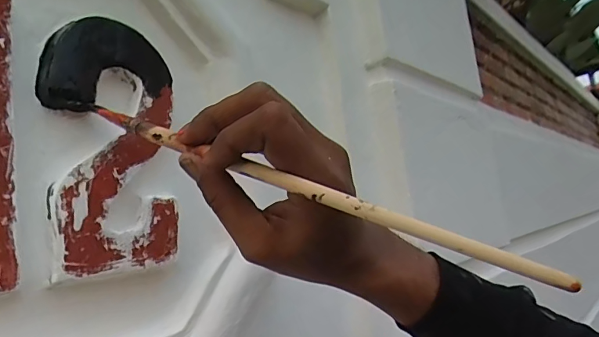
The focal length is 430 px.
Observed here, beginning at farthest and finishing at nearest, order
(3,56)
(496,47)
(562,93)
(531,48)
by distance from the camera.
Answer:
(562,93) > (531,48) > (496,47) > (3,56)

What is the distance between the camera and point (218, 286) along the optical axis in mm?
378

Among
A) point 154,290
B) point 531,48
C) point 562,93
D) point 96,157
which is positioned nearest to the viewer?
point 96,157

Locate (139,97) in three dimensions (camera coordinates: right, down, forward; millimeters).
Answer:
(-131, -58, 354)

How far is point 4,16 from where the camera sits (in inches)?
11.30

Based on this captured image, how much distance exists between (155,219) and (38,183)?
0.280 feet

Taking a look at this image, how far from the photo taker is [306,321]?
553 mm

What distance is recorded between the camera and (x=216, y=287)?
1.236 ft

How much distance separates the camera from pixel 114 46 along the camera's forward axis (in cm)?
34.2

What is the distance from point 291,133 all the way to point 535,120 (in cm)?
150.0

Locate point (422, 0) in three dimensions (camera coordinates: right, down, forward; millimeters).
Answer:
(265, -362, 935)

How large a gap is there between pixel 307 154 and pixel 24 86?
0.23m

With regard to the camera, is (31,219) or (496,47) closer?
(31,219)

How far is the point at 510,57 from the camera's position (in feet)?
4.44

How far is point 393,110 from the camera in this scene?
0.58 meters

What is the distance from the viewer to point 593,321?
238.3cm

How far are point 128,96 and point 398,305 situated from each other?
0.26m

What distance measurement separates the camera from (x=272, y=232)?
245 mm

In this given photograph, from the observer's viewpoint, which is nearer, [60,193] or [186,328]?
[60,193]

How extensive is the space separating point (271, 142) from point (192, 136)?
0.06 meters

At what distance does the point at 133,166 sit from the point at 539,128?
148.1 centimetres

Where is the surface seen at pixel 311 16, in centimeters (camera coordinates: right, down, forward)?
(1.6, -20.5, 58.3)

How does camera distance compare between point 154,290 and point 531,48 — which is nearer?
point 154,290
